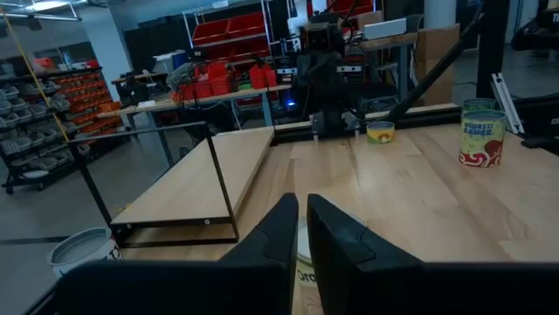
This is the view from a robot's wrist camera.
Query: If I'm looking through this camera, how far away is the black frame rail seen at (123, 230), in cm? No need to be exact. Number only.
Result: 44
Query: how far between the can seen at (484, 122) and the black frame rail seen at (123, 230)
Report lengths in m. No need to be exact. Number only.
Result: 0.61
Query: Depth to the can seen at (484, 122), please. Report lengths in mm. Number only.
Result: 464
